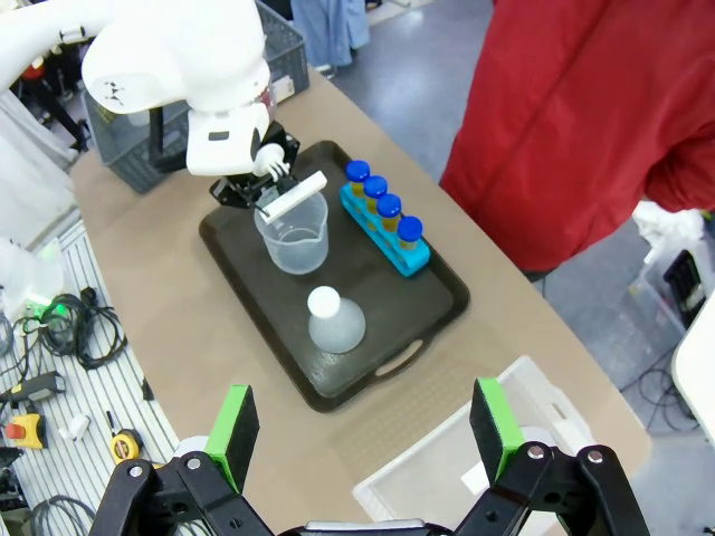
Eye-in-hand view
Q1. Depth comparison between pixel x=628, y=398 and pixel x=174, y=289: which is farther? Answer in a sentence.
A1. I think pixel x=628, y=398.

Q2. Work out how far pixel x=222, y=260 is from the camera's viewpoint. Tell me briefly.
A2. Depth: 0.644m.

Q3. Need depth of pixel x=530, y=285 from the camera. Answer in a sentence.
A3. It's roughly 0.606m from the lens.

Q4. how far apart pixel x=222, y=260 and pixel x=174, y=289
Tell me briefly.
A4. Best guess: 0.106m.

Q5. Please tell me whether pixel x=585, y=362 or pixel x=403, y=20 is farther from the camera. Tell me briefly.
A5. Probably pixel x=403, y=20.

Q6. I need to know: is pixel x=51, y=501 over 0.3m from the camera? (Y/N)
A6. Y.

